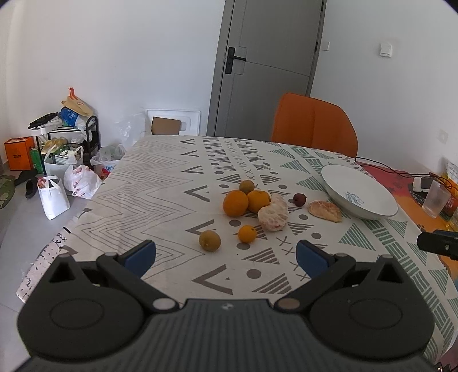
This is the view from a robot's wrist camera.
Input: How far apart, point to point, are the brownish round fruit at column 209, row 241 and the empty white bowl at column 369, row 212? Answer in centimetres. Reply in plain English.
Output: Straight-line distance, the brownish round fruit at column 209, row 241 to the empty white bowl at column 369, row 212: 29.4 cm.
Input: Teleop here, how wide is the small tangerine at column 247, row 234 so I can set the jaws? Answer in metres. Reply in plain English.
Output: A grasp on the small tangerine at column 247, row 234 requires a jaw opening of about 0.026 m.
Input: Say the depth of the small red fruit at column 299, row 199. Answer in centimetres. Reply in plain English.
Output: The small red fruit at column 299, row 199 has a depth from the camera of 37.5 cm.
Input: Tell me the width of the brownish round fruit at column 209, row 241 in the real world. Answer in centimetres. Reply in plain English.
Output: The breadth of the brownish round fruit at column 209, row 241 is about 2.9 cm.
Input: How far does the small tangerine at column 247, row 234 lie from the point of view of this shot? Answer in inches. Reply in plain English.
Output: The small tangerine at column 247, row 234 appears at a camera distance of 11.0 in.
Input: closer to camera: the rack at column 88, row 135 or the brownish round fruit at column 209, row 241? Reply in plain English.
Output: Of the rack at column 88, row 135 and the brownish round fruit at column 209, row 241, the shallower in depth is the brownish round fruit.
